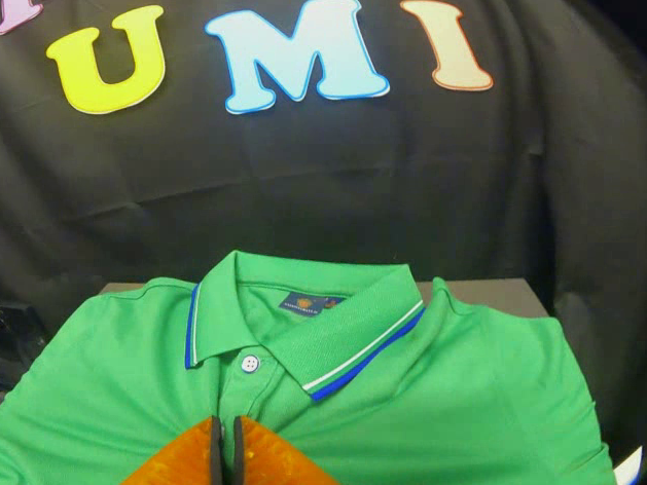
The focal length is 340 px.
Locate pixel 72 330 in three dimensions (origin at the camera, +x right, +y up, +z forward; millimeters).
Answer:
(-194, -77, 201)

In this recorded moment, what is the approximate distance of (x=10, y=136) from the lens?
561 millimetres

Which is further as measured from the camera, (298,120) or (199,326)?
(298,120)

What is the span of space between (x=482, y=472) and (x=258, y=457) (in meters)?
0.107

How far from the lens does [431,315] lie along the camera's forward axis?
0.681 ft

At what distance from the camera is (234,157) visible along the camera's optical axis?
28.74 inches

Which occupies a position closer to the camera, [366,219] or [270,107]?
[270,107]

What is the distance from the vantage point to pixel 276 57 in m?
0.635

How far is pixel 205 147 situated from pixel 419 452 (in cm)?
76.0

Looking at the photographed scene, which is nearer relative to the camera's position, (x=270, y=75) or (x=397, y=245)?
(x=270, y=75)

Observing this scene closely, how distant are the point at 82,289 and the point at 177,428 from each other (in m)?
0.876

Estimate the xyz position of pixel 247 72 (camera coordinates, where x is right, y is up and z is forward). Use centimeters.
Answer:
(-13.8, 44.0, 65.1)

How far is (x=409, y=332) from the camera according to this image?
0.643 feet

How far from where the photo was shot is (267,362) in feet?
0.571

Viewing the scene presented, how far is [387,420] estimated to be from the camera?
0.466 feet

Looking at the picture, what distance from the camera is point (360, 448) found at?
0.127 metres

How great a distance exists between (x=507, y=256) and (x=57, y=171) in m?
1.220

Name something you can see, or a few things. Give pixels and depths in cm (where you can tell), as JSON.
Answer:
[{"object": "green polo shirt", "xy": [452, 411], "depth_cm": 14.4}, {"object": "collar", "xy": [308, 324], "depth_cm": 19.4}, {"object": "grey desk", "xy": [493, 293]}]
